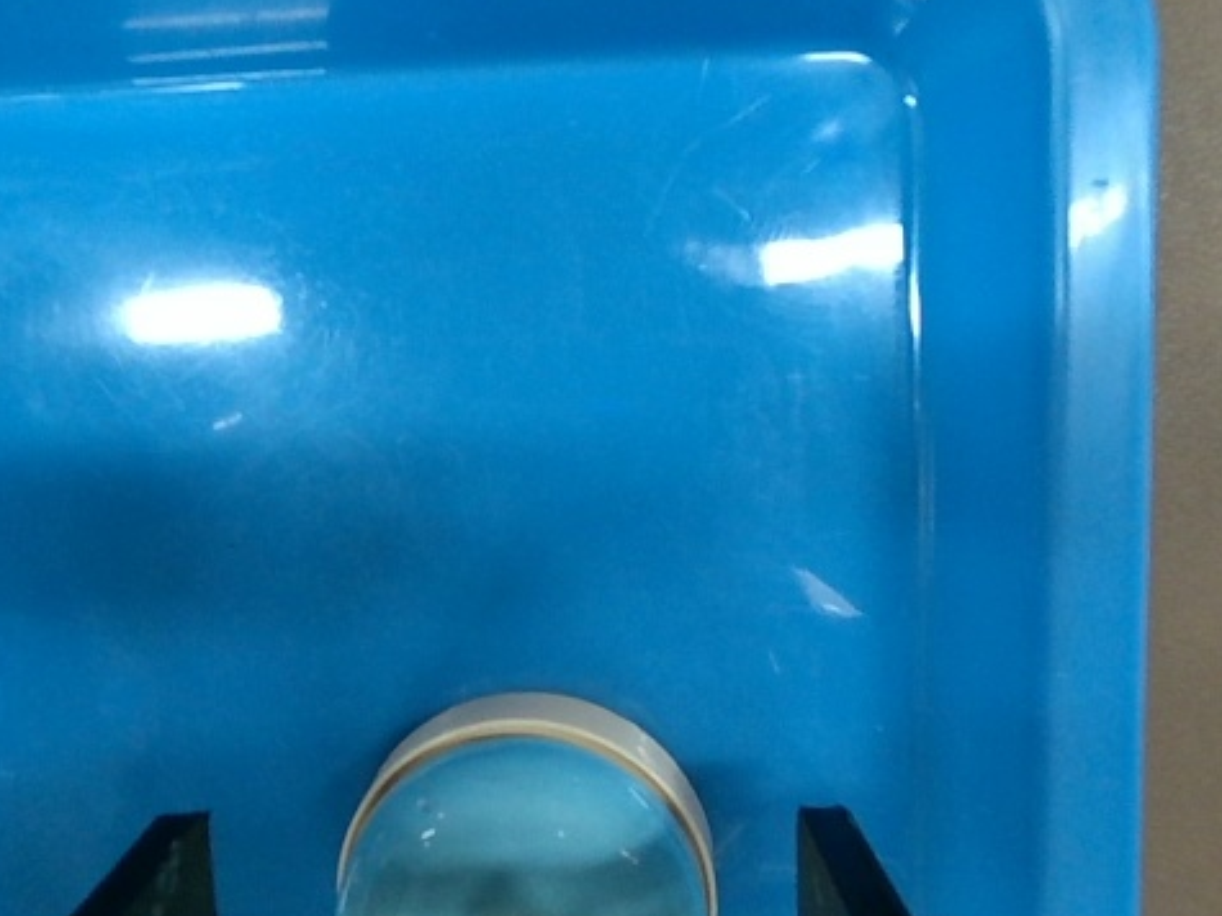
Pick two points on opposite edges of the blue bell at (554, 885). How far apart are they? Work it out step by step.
Real span ≈ 6.1 cm
Edge pixels: (338, 885), (716, 885)
Apparent span = 716 - 338 = 378 px
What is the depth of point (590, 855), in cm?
14.8
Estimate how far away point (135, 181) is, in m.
0.171
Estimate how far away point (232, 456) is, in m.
0.174
